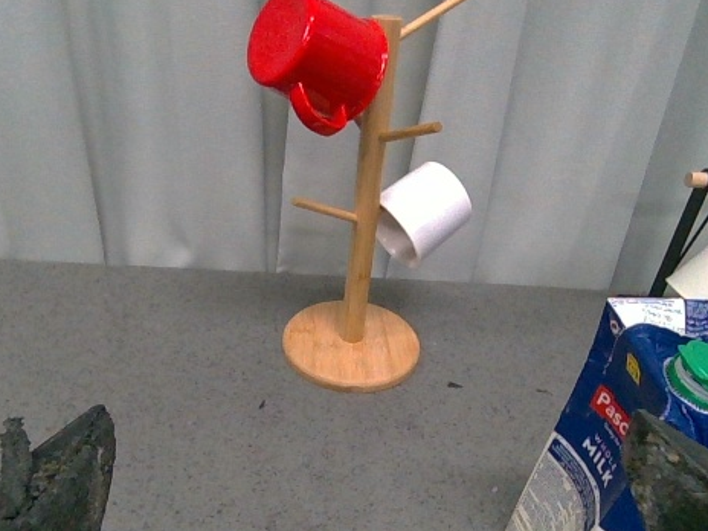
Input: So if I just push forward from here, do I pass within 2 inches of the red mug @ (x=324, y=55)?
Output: yes
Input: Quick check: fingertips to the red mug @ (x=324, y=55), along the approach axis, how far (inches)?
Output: approximately 12.9 inches
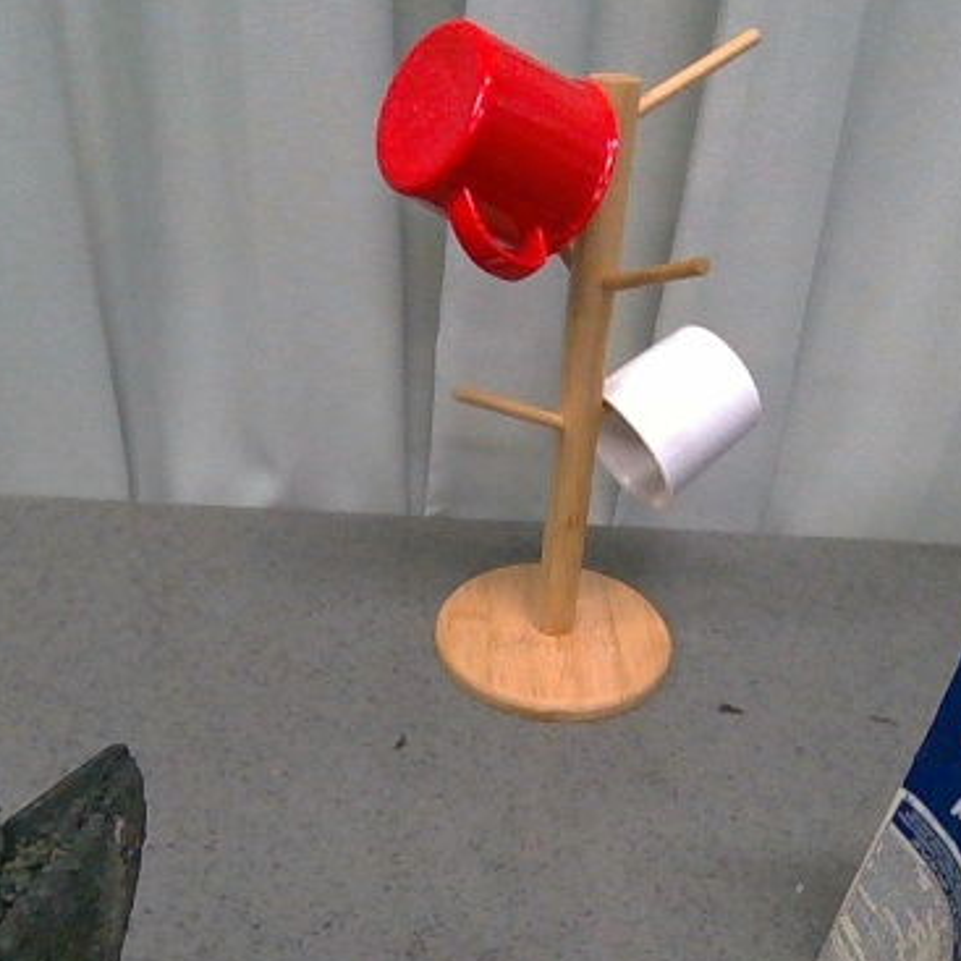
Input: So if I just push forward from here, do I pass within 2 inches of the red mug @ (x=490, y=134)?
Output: yes
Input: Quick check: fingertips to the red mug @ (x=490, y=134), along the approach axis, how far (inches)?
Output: approximately 12.7 inches
